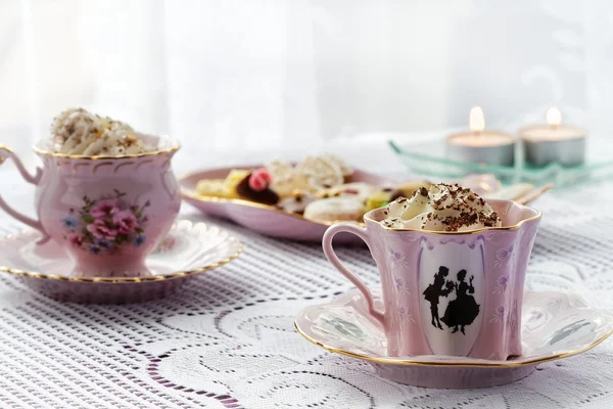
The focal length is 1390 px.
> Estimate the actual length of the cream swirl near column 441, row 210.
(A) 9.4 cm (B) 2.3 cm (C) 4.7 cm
(C)
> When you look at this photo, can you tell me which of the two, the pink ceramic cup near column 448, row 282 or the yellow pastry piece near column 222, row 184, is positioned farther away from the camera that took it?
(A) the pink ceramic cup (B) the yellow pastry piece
(B)
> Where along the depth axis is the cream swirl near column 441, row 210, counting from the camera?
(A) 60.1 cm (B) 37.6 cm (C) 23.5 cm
(A)
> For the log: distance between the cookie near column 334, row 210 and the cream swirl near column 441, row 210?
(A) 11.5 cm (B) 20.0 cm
(B)
